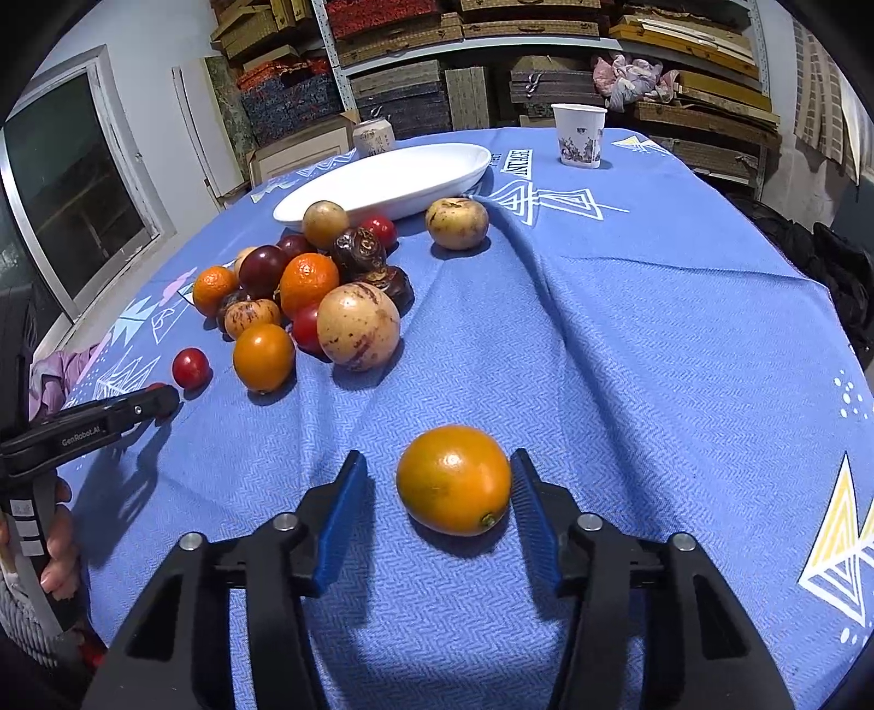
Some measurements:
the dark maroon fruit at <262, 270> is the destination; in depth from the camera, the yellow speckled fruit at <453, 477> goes farther
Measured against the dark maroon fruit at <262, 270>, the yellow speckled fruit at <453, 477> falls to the right in the image.
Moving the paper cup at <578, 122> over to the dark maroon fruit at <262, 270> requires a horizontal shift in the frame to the left.
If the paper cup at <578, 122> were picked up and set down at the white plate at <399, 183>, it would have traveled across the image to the left.
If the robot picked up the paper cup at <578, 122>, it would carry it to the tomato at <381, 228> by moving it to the left in the frame.
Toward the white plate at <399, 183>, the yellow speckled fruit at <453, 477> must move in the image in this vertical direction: up.
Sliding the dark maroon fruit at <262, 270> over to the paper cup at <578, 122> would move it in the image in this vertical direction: up.
